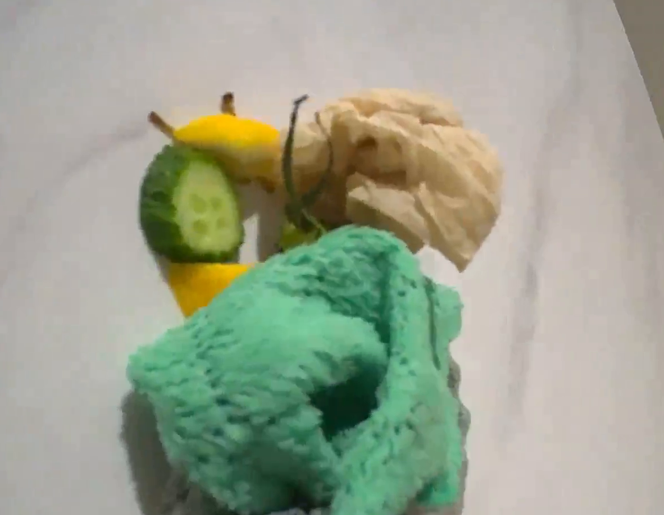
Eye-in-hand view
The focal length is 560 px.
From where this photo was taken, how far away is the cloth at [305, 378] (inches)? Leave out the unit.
3.8

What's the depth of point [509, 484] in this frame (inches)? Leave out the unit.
7.8

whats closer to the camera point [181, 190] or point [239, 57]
point [181, 190]

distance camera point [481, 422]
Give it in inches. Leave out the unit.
7.7

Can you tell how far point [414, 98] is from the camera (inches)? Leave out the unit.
5.7

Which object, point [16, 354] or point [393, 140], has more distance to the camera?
point [393, 140]

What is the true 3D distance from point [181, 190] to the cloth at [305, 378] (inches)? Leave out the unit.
2.1

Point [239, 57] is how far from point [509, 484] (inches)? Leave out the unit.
6.9

